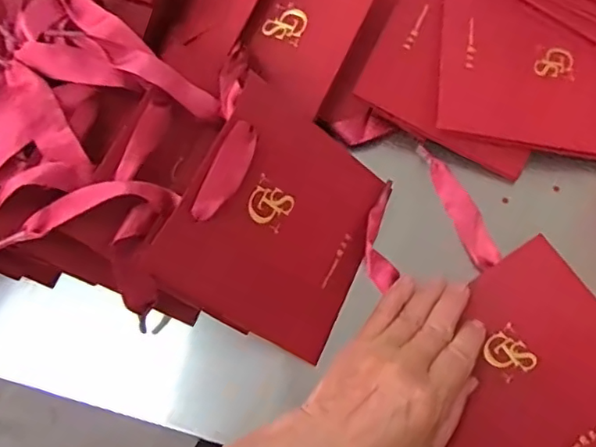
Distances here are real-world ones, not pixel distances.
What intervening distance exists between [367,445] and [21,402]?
1093 mm

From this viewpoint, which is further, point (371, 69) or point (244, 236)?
point (371, 69)

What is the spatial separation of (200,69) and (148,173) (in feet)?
0.273

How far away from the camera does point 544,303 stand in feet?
1.255

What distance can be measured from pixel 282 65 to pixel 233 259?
153 mm

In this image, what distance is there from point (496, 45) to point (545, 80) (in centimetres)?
4.5

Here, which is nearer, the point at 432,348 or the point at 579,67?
the point at 432,348

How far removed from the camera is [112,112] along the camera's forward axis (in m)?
0.347

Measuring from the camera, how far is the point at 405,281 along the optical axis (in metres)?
0.385

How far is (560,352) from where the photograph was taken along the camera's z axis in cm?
37.1

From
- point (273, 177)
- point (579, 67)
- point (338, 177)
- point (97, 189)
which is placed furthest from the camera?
point (579, 67)

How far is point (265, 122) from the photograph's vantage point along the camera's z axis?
347 mm

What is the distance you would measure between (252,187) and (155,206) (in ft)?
0.189

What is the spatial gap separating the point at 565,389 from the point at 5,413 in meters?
1.169

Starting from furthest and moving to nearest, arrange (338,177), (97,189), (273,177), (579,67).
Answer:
(579,67) → (338,177) → (273,177) → (97,189)

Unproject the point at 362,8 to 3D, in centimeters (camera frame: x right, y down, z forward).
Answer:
(4.7, -15.6, 41.2)

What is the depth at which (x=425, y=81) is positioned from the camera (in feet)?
1.388

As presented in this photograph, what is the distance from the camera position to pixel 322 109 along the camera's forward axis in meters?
0.417

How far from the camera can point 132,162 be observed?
32.9 centimetres

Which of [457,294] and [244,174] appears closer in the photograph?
[244,174]

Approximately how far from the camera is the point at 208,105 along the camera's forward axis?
13.91 inches

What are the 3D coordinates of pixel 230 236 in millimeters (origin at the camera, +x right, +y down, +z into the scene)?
(-40, 8, 336)

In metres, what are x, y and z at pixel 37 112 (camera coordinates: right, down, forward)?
(-0.152, -0.065, 0.335)
